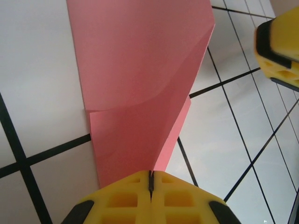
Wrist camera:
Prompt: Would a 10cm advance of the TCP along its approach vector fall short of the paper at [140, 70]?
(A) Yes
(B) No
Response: (B) No

